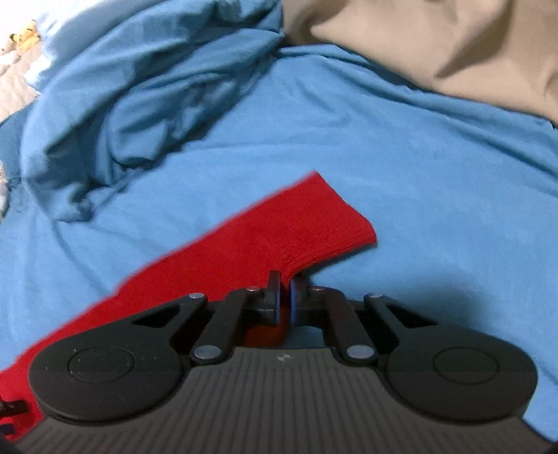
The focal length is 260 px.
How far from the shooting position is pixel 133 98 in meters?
0.280

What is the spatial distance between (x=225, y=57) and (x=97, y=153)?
242mm

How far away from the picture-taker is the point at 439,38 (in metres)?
0.210

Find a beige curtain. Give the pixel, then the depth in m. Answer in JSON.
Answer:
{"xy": [435, 45], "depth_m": 0.220}

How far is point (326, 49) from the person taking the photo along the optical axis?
14.31 inches

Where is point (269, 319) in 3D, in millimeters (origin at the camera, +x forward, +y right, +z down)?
(94, -6, 35)

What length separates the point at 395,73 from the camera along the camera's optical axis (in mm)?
297

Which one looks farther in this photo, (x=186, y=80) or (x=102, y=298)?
(x=186, y=80)

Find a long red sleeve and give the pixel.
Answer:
(264,240)

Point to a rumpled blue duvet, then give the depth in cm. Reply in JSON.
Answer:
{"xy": [146, 97], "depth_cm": 29.1}

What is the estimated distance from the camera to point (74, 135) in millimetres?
242

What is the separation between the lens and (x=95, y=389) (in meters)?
0.038

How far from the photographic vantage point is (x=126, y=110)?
28.0cm

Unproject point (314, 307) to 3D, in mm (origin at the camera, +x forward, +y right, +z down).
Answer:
(92, 11, 30)

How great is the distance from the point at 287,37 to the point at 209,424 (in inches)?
22.88

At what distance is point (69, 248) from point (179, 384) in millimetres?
321

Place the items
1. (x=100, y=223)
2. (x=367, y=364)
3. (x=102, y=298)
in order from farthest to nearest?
(x=100, y=223) → (x=102, y=298) → (x=367, y=364)

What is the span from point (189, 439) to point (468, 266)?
0.172 m

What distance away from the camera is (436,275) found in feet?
0.461

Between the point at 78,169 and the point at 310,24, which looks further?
the point at 310,24
